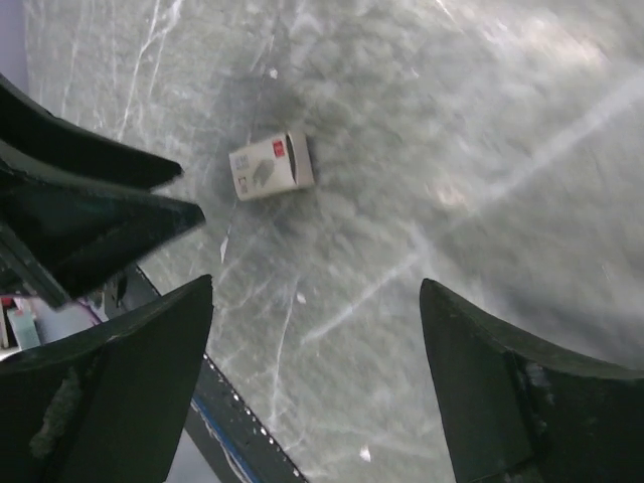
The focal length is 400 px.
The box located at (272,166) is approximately 3.1 cm in width.
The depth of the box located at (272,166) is 23.2 cm.
